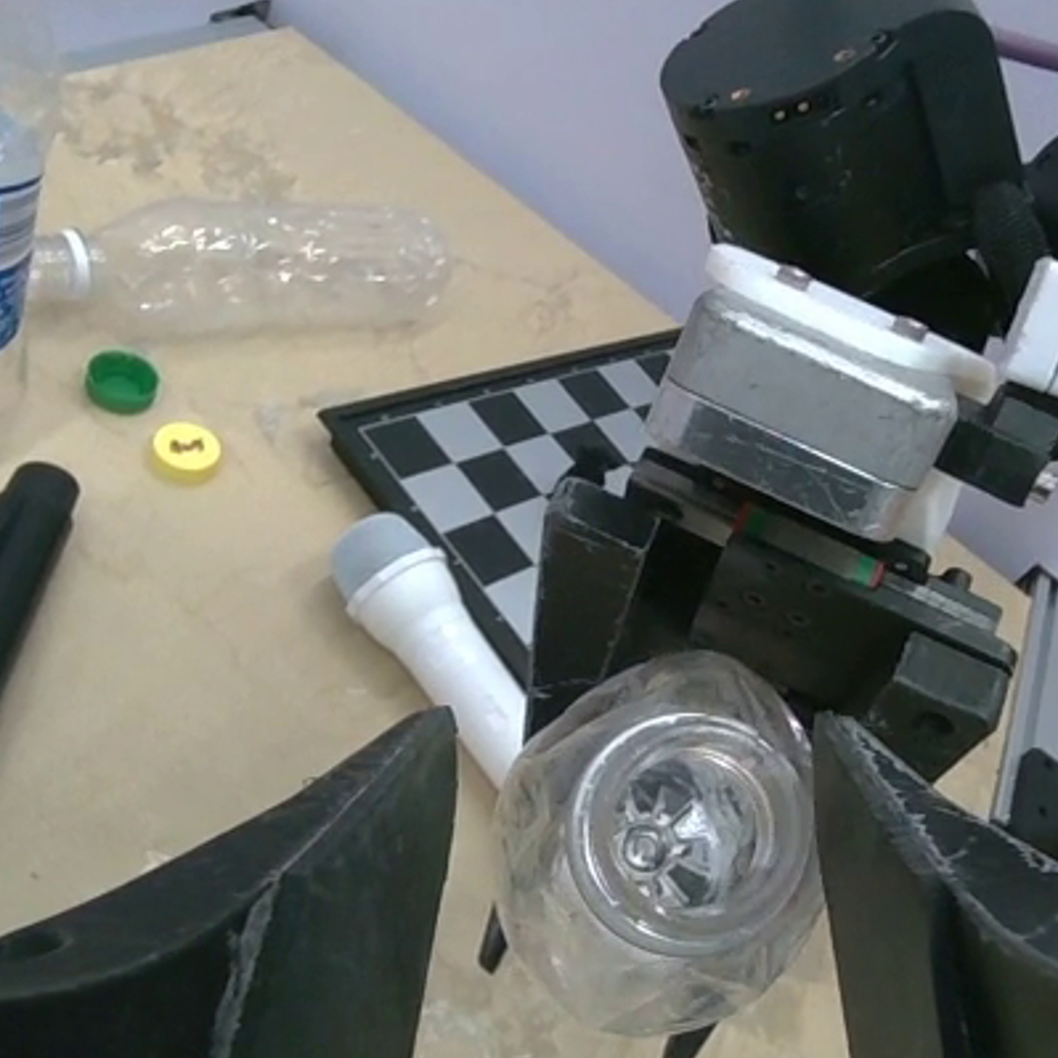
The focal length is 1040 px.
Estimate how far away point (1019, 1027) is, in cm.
6.0
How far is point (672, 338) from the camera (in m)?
0.721
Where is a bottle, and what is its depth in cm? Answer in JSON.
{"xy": [189, 266], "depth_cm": 49.9}
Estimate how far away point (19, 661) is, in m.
0.390
